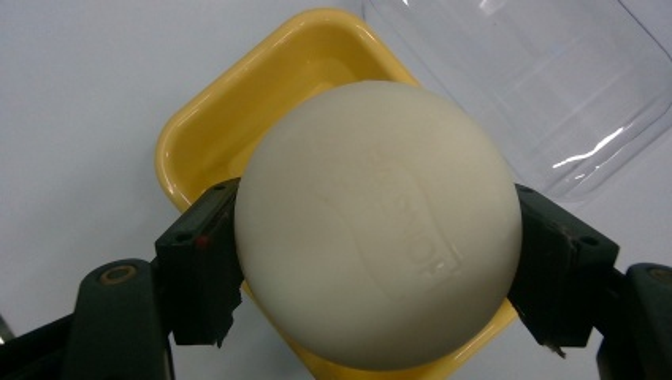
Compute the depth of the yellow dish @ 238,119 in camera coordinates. approximately 142 mm
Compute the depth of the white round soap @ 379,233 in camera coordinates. approximately 70 mm
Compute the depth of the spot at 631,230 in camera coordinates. approximately 151 mm
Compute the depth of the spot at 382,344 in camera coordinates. approximately 69 mm
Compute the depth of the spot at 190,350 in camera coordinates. approximately 153 mm
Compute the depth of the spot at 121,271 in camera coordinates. approximately 68 mm
